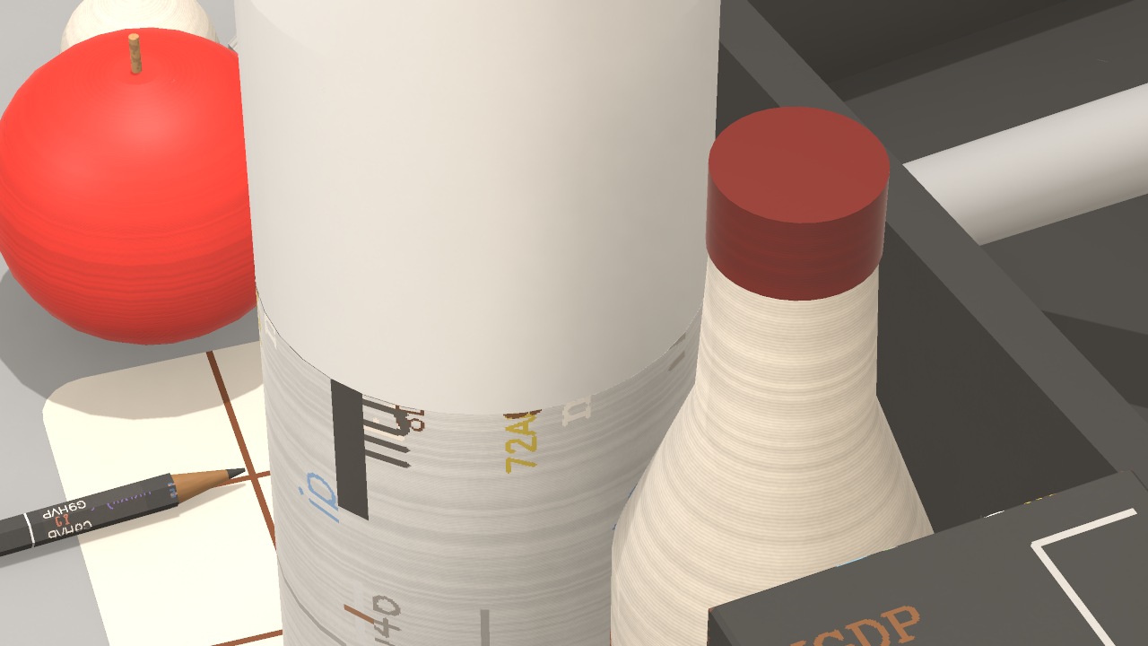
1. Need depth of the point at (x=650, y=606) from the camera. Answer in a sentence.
The range from the camera to the point at (x=650, y=606) is 631 mm.
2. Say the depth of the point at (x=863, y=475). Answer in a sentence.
The distance from the camera to the point at (x=863, y=475) is 614 mm.
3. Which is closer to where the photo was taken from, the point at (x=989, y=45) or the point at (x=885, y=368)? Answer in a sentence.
Of the point at (x=989, y=45) and the point at (x=885, y=368), the lower depth value goes to the point at (x=885, y=368).
